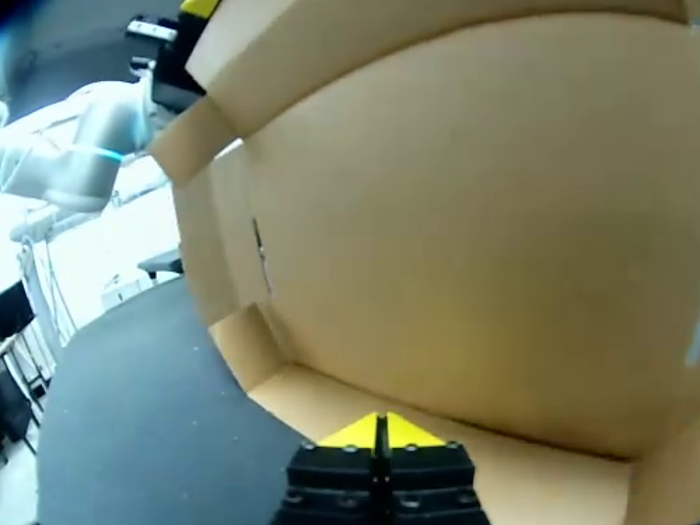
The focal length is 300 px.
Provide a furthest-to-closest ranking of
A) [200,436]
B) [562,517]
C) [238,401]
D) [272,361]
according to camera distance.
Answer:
[272,361] → [238,401] → [200,436] → [562,517]

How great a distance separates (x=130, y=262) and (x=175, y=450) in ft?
9.676

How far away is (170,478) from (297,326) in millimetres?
113

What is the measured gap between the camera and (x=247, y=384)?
0.157 metres

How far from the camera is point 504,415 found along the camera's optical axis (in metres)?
0.092

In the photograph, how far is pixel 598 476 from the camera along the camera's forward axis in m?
0.054

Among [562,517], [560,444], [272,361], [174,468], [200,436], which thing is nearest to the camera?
[562,517]

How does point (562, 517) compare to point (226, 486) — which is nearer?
point (562, 517)

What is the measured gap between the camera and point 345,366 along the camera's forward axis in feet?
0.484

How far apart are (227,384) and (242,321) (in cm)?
4.3

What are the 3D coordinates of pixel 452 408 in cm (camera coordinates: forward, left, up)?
(10.8, -4.3, -6.1)

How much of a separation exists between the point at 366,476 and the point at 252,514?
5.6 cm

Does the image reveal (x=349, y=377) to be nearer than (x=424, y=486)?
No

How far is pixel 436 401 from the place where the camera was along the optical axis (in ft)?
0.372

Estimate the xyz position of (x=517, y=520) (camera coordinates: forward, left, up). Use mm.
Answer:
(53, -51, -79)

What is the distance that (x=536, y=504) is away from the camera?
5.6cm

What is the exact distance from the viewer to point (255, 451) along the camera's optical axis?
108mm

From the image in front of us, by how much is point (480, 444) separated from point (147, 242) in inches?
117.51

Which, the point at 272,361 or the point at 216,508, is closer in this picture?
the point at 216,508

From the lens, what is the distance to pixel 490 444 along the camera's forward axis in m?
0.090

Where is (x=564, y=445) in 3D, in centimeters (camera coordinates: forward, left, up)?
(7.3, -8.2, -6.8)

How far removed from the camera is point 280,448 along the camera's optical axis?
0.109 m

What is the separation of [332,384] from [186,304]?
312mm
